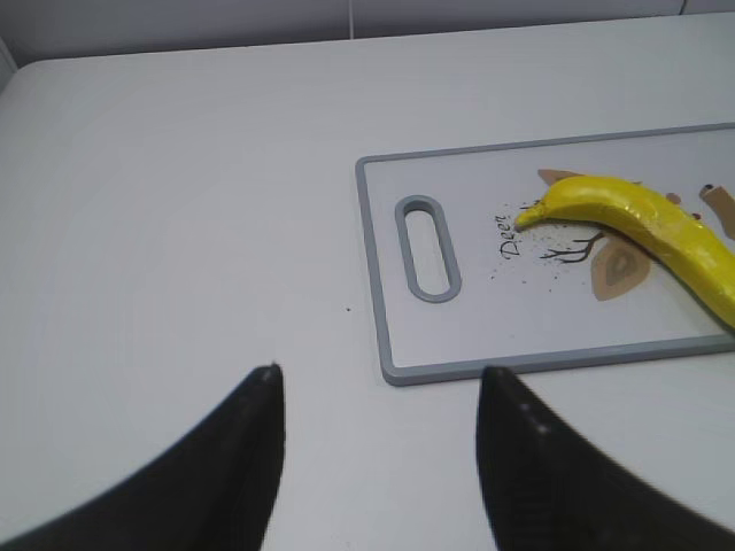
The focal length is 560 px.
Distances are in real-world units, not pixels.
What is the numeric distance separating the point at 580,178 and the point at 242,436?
1.346 feet

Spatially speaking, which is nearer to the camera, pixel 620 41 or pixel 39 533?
pixel 39 533

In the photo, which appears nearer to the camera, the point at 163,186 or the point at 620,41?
the point at 163,186

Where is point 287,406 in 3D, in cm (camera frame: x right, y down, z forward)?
(-5.4, 9.6, 36.5)

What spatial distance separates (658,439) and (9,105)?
675 mm

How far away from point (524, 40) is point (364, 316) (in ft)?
1.344

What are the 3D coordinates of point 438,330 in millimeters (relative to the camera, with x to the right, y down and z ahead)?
(47, 50, 393)

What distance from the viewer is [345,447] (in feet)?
1.136

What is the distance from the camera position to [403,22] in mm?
663

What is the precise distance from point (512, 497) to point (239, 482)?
0.045 metres

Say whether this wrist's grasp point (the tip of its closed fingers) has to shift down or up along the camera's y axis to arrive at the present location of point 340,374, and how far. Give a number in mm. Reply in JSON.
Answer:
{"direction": "down", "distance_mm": 45}

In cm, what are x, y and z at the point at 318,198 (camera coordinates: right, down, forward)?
(-4.6, -5.3, 49.0)

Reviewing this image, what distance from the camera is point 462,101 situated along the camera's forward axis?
0.570 m

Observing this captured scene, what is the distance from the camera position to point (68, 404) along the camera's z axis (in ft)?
1.221

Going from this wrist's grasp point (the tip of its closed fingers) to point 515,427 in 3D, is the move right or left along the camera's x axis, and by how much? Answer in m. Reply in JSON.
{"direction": "right", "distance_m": 0.022}

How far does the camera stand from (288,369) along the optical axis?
38.3 centimetres

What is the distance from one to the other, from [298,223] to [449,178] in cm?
13.8

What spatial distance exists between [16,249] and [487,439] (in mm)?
476

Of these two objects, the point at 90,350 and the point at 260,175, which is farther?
the point at 260,175

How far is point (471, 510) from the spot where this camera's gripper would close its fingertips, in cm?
23.4

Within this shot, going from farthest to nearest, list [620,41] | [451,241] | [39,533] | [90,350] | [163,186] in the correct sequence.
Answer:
[620,41], [163,186], [451,241], [90,350], [39,533]

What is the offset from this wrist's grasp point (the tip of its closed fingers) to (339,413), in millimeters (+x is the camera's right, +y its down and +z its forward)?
(-22, 67, 240)

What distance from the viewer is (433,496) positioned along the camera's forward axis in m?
0.325

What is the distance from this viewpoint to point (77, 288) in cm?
43.6

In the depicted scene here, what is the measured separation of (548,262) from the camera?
427 millimetres

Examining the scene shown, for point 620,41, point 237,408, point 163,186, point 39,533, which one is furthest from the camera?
point 620,41

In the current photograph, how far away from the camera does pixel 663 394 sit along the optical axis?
0.360 m
